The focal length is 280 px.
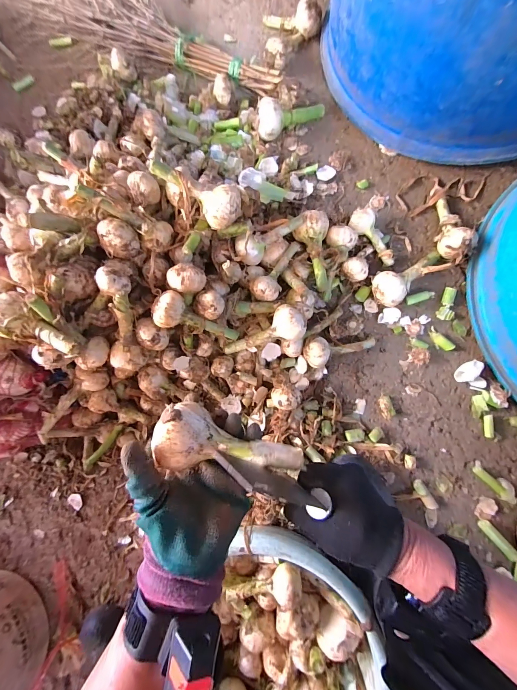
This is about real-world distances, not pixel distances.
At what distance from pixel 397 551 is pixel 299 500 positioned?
0.090 m

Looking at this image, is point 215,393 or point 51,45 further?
point 51,45

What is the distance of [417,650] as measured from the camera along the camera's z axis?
0.251m

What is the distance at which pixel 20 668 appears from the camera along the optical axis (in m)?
0.461

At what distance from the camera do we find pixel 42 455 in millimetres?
555

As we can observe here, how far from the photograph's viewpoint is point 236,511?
26.2 centimetres

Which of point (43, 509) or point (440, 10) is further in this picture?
point (43, 509)

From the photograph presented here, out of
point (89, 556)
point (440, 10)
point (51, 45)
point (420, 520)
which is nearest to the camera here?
point (440, 10)

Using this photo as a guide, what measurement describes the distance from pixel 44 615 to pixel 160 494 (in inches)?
21.84

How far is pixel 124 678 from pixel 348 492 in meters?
0.220

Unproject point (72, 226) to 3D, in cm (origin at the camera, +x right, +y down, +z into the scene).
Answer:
(-26.6, -16.9, 40.5)

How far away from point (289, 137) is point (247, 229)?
29.6 cm

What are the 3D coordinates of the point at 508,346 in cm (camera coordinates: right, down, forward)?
(39.0, 0.3, 44.2)

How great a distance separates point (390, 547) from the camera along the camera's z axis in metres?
0.243

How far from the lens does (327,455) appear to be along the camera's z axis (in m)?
0.475

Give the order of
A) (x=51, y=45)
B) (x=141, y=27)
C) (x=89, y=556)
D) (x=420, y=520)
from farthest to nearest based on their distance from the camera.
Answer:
(x=51, y=45)
(x=141, y=27)
(x=89, y=556)
(x=420, y=520)

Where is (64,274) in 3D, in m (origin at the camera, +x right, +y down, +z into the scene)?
(-0.263, -0.096, 0.386)

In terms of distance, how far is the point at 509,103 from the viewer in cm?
42.4

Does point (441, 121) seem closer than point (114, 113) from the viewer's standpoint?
Yes

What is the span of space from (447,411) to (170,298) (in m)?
0.490

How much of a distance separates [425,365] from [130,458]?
48.4 cm

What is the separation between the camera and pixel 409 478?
0.481 meters

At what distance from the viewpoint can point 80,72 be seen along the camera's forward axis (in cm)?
68.7
